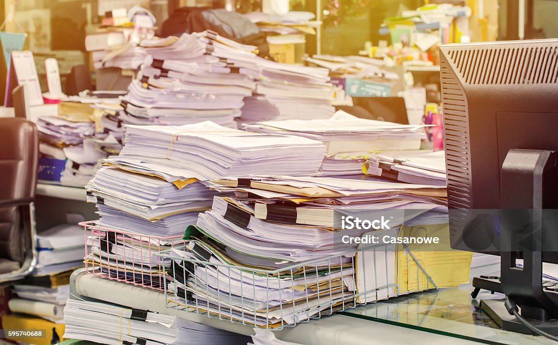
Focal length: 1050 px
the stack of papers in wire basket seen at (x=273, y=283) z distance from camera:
1.4 meters
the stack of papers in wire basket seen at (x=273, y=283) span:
0.4 meters
